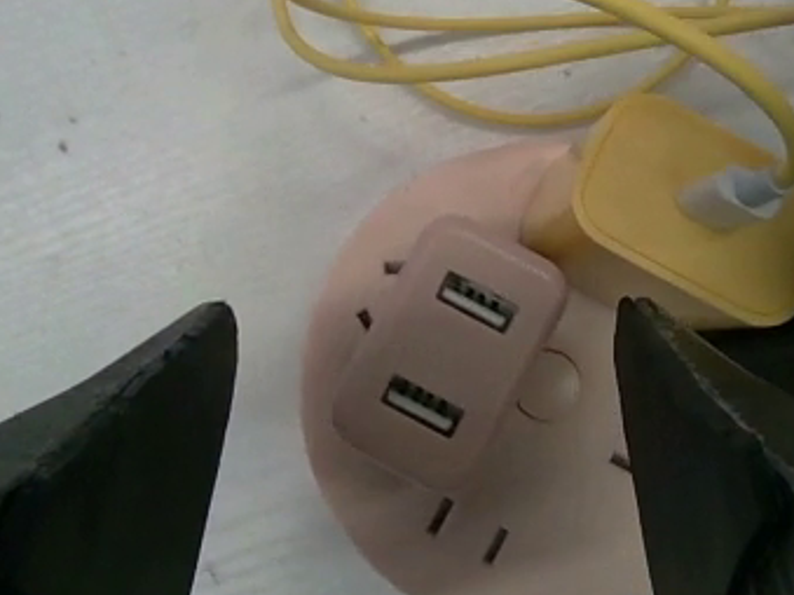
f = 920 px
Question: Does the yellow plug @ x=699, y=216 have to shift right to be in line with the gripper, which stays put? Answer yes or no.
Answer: No

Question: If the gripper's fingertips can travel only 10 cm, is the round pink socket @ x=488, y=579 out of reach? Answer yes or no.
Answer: No

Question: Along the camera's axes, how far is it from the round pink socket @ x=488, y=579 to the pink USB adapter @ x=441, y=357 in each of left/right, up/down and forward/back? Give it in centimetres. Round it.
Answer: 1 cm to the left / 5 cm up / 4 cm back

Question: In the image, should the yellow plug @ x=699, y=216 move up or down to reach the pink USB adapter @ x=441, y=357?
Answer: Down

